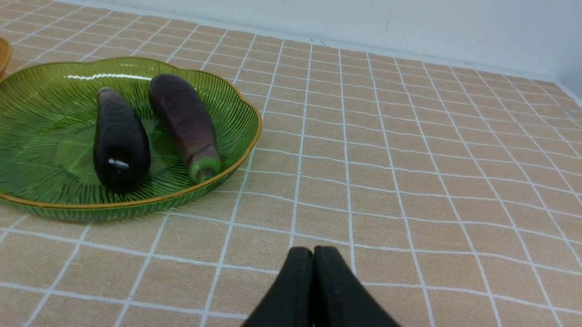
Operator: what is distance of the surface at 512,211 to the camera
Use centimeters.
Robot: Approximately 39.9cm
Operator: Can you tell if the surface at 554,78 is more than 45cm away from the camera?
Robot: Yes
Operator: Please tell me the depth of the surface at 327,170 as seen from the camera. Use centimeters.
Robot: Approximately 41.0cm
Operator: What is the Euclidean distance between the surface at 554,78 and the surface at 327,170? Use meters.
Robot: Approximately 0.588m
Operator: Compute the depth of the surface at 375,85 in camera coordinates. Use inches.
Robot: Approximately 24.2in
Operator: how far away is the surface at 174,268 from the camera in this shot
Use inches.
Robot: Approximately 11.2in
